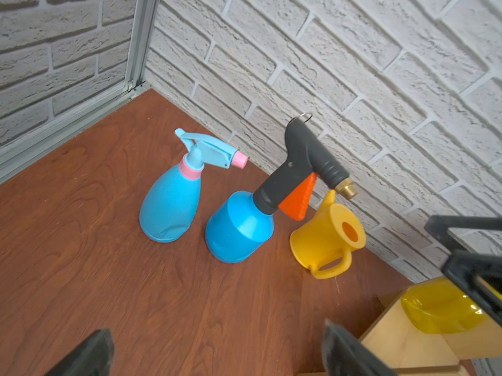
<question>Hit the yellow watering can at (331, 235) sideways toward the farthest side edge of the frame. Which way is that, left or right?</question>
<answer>left</answer>
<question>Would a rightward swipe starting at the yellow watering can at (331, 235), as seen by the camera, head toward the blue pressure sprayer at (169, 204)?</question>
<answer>no</answer>
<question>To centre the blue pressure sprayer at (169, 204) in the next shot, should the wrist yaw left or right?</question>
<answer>left</answer>
